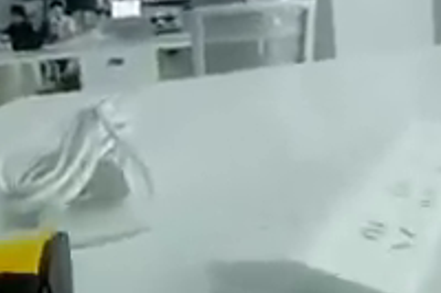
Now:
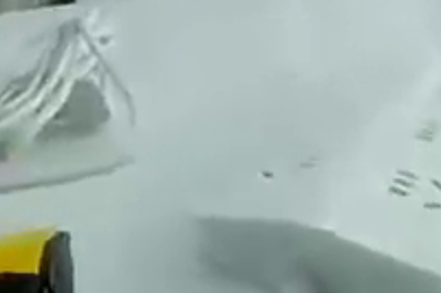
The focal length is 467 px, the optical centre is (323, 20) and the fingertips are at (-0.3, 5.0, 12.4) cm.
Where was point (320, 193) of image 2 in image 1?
[310, 239]
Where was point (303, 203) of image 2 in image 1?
[295, 247]
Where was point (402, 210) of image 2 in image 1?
[376, 251]
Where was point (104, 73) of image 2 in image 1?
[124, 154]
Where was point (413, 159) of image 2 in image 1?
[387, 211]
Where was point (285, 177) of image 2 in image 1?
[280, 228]
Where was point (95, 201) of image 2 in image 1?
[118, 261]
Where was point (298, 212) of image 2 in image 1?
[291, 253]
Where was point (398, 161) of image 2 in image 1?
[372, 214]
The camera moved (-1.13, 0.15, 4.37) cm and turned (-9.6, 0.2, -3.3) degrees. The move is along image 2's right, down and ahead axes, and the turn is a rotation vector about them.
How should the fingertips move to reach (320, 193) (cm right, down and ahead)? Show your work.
Match in image 1: (310, 239)
Lens distortion: too large to triangulate
Depth by eye ~ 15.4 cm
Right of the camera ~ -0.1 cm
Down from the camera ~ 6.0 cm
From the fingertips = (right, down, depth) - fingertips = (-0.1, 6.0, 15.4) - (-0.3, 5.0, 12.4) = (0.2, 1.0, 3.0) cm
If I closed now, would that point be between the fingertips? no
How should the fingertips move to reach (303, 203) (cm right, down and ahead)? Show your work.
Match in image 1: (295, 247)
Lens distortion: too large to triangulate
Depth by eye ~ 14.8 cm
Right of the camera ~ -0.7 cm
Down from the camera ~ 6.1 cm
From the fingertips = (right, down, depth) - fingertips = (-0.7, 6.1, 14.8) - (-0.3, 5.0, 12.4) = (-0.4, 1.1, 2.4) cm
If I closed now, would that point be between the fingertips? no
